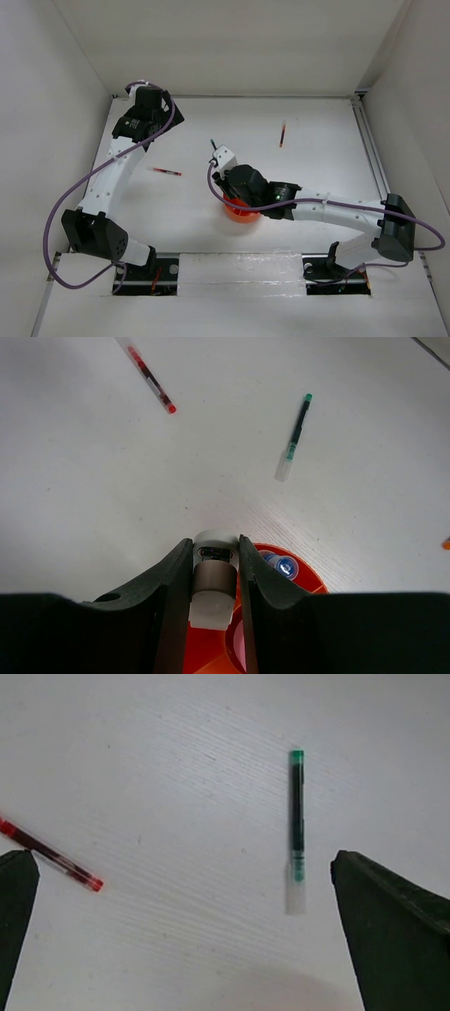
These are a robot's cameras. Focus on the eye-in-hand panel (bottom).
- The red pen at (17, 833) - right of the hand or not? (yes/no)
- No.
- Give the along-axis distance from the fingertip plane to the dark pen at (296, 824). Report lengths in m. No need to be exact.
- 0.18 m.
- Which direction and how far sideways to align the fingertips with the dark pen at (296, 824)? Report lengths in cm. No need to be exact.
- 9 cm right.
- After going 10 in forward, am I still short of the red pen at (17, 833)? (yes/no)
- No.
